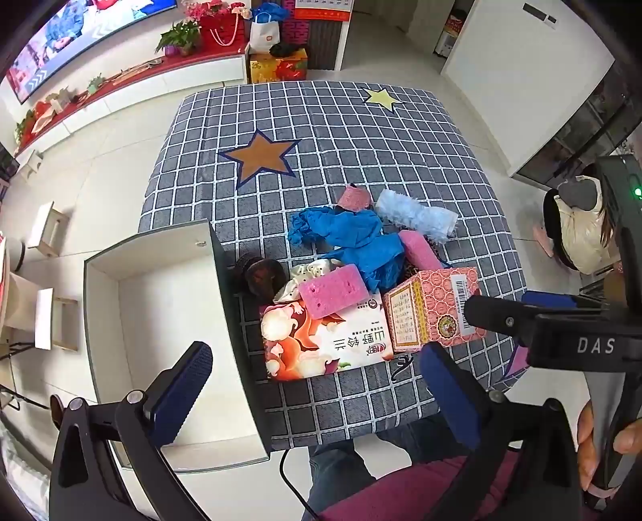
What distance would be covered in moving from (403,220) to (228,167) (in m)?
0.33

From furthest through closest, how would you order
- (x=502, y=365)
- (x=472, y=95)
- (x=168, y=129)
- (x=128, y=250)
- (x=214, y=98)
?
(x=472, y=95) → (x=168, y=129) → (x=214, y=98) → (x=502, y=365) → (x=128, y=250)

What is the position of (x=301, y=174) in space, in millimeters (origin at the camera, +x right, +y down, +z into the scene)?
(-26, -181, 426)

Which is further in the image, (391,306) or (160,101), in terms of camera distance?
(160,101)

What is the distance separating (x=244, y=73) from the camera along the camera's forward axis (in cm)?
119.1

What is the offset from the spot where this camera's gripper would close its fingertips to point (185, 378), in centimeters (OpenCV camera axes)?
(-5.1, 0.7, -5.0)

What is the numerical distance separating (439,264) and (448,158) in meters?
0.35

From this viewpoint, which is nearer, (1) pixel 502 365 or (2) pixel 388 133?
(1) pixel 502 365

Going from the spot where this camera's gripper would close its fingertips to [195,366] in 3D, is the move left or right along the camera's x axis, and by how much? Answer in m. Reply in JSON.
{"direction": "left", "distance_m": 0.050}

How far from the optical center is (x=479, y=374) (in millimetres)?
337

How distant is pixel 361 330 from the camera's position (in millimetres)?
287

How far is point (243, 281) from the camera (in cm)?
32.5

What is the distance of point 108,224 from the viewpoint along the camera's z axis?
934 millimetres

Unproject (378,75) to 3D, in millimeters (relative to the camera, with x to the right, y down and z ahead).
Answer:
(522, -1646, 1509)

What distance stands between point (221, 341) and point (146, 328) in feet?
0.42

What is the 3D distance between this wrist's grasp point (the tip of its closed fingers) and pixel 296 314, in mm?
158

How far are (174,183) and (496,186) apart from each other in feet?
5.86

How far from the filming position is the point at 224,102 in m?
0.48

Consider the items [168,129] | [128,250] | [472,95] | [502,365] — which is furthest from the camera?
[472,95]

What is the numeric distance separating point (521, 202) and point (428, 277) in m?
1.78

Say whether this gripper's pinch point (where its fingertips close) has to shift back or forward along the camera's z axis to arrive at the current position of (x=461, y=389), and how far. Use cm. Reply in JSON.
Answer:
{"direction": "back", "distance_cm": 6.1}

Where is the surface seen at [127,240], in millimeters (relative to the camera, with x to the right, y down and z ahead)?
(-246, -43, 253)

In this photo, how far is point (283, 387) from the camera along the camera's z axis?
318 mm

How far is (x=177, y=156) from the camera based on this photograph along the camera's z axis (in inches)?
16.06

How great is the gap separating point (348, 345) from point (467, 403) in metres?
0.22

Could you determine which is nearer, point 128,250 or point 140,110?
point 128,250

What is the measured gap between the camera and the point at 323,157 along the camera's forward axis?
444mm
